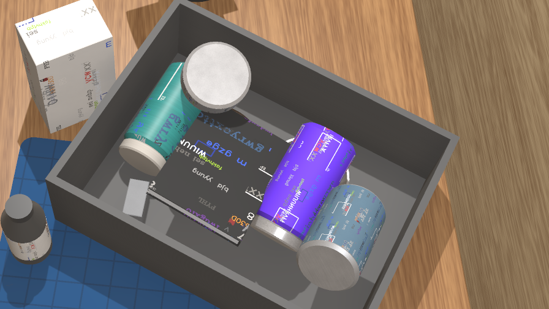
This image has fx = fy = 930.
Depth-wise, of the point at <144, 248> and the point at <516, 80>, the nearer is the point at <144, 248>.
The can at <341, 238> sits 1.011m from the camera.
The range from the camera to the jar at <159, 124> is 1.155m.
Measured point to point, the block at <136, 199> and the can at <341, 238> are 0.282m apart.
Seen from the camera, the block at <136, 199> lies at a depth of 1.149m.
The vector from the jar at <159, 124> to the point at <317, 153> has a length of 0.205m.
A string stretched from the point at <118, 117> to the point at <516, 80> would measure 0.613m.
